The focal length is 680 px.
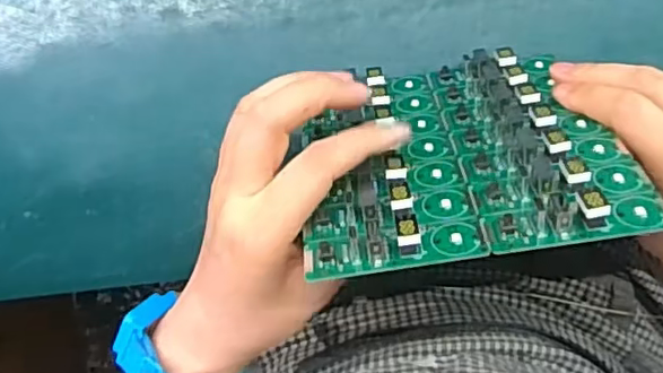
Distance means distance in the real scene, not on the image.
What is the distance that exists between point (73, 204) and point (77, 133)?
0.04 metres

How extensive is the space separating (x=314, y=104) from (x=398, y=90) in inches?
4.02

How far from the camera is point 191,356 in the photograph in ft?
1.00

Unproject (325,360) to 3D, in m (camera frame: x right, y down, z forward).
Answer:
(-0.004, 0.109, 0.420)

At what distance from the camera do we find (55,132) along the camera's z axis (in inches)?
14.70

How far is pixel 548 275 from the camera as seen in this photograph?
1.581 ft

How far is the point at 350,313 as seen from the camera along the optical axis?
0.46 metres

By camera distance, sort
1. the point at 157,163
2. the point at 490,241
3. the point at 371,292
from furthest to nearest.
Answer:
the point at 371,292 → the point at 157,163 → the point at 490,241

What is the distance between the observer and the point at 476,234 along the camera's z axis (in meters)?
0.25

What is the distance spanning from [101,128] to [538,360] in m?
0.28

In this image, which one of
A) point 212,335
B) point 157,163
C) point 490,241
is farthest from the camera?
point 157,163

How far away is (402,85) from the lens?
36.0cm

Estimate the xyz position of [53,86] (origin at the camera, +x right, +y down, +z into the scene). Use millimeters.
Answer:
(-151, -54, 374)

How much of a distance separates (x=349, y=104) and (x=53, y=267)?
0.21 meters

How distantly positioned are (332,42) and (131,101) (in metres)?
0.11

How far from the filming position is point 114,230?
0.37 meters

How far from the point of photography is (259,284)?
0.910 feet

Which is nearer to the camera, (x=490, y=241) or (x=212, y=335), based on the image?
(x=490, y=241)

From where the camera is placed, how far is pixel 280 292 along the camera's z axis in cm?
28.3

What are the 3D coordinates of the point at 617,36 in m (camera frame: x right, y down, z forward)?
(0.152, -0.079, 0.361)

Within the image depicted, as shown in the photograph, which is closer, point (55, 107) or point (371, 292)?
point (55, 107)

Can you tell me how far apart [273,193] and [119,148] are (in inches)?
5.56

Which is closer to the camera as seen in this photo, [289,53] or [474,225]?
[474,225]
